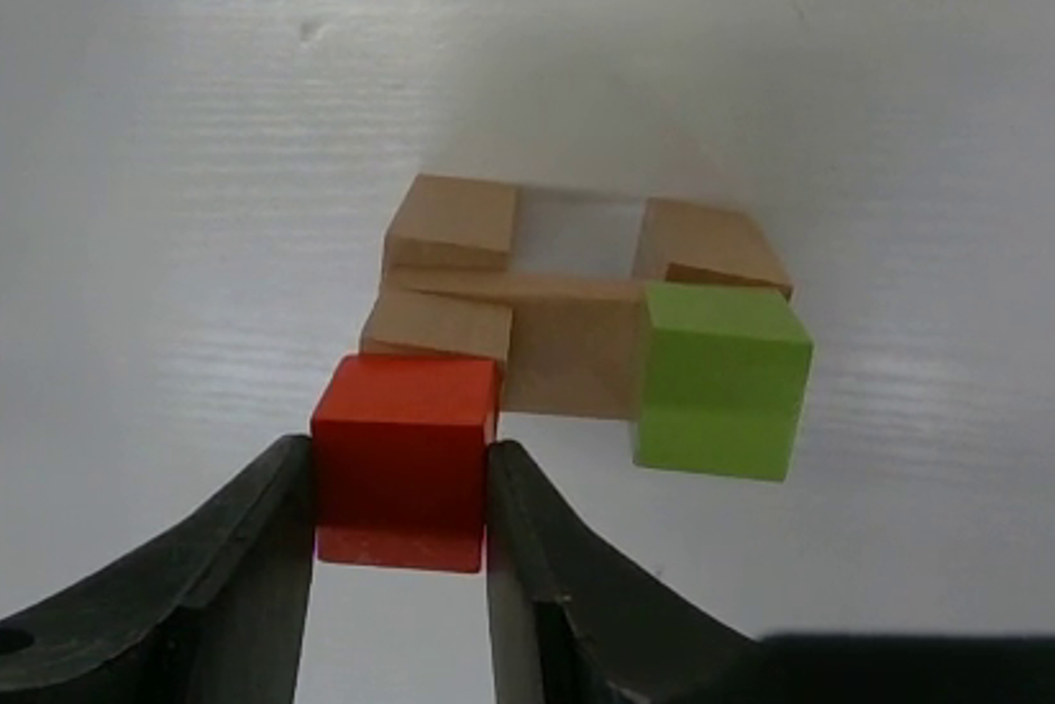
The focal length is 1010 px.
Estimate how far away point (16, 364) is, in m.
0.274
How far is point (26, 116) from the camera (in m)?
0.247
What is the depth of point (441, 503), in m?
0.143
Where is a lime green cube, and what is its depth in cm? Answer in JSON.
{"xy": [731, 352], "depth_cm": 15.6}
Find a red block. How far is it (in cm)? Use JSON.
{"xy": [400, 423], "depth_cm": 13.9}
